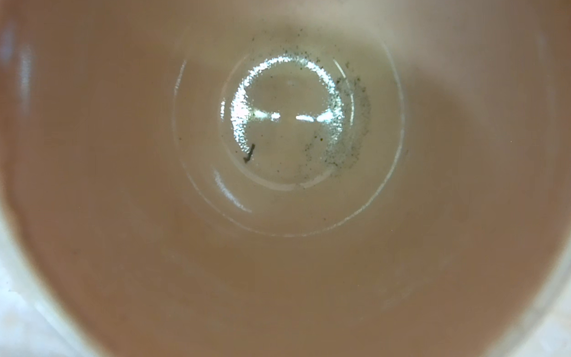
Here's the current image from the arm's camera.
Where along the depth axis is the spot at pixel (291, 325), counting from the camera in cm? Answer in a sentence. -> Measured from the camera, the spot at pixel (291, 325) is 8.4 cm away.
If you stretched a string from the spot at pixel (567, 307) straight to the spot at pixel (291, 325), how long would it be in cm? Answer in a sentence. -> The vector from the spot at pixel (567, 307) to the spot at pixel (291, 325) has a length of 22.4 cm.
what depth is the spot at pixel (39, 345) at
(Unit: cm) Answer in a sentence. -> Seen from the camera, the spot at pixel (39, 345) lies at a depth of 22.6 cm.
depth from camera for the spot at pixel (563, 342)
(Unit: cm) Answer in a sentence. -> The spot at pixel (563, 342) appears at a camera distance of 21.1 cm.
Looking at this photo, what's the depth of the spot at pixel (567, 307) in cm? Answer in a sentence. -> As far as I can tell, the spot at pixel (567, 307) is 21.0 cm from the camera.
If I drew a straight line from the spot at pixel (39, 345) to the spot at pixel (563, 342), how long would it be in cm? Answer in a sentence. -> The real-world distance between the spot at pixel (39, 345) and the spot at pixel (563, 342) is approximately 35.4 cm.
